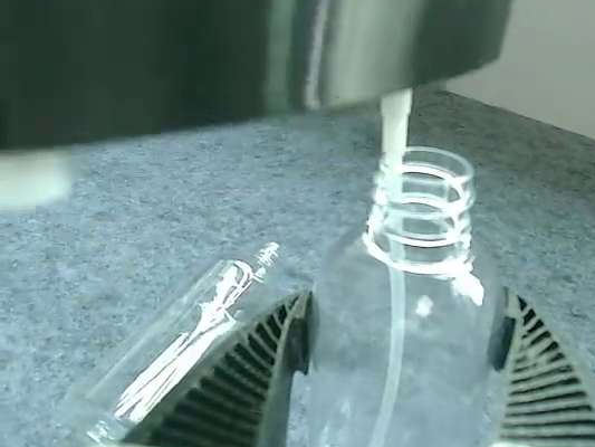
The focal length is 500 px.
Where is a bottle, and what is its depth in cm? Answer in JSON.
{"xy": [410, 300], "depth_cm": 10.7}
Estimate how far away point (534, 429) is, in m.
0.086
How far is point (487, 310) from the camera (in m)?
0.112
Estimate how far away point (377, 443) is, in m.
0.121
